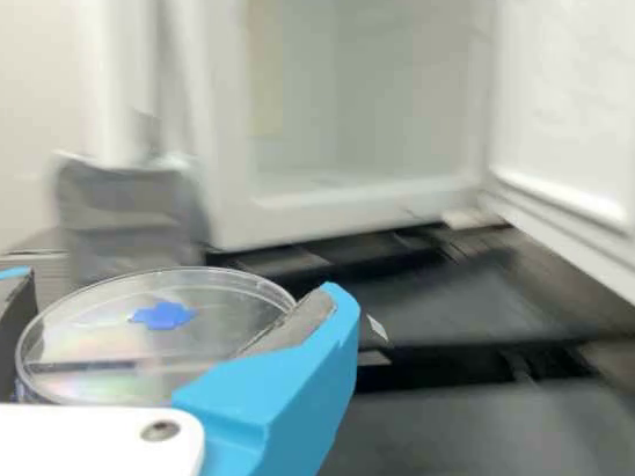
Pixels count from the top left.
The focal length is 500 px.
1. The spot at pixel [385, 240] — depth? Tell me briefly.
It's about 48.1 cm away.
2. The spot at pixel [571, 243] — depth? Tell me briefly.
It's about 36.9 cm away.
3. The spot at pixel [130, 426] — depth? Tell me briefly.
It's about 6.7 cm away.
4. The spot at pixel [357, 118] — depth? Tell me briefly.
It's about 70.3 cm away.
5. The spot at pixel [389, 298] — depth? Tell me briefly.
It's about 39.9 cm away.
